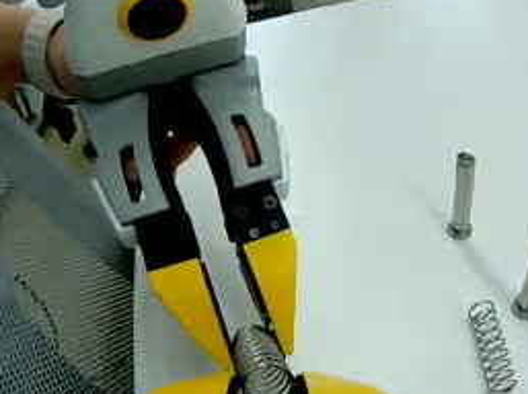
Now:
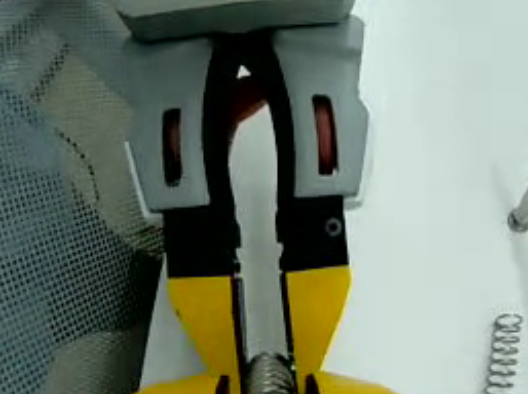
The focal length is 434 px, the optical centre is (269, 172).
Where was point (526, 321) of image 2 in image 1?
[499, 305]
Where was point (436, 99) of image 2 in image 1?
[350, 157]
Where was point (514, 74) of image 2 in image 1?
[416, 117]
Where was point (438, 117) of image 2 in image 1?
[356, 171]
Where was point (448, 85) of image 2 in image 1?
[358, 143]
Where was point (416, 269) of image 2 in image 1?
[376, 297]
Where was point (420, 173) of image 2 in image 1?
[353, 219]
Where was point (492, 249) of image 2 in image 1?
[441, 258]
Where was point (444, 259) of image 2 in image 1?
[400, 281]
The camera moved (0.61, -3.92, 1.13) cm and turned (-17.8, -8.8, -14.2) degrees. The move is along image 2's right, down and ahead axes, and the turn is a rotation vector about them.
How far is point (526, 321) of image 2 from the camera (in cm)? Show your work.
In image 1: (499, 305)
Lens distortion: too large to triangulate
Estimated depth ≈ 20.0 cm
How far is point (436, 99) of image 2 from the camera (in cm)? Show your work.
In image 1: (350, 157)
Lens distortion: too large to triangulate
Estimated depth ≈ 32.0 cm
